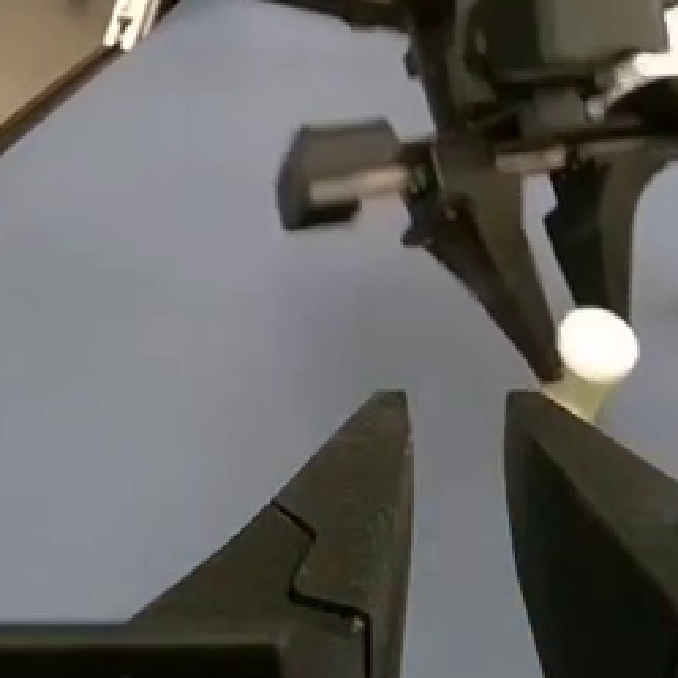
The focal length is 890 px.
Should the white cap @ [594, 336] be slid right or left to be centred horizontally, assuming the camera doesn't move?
left

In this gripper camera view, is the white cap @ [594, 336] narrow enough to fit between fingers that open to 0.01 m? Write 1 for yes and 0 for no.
0

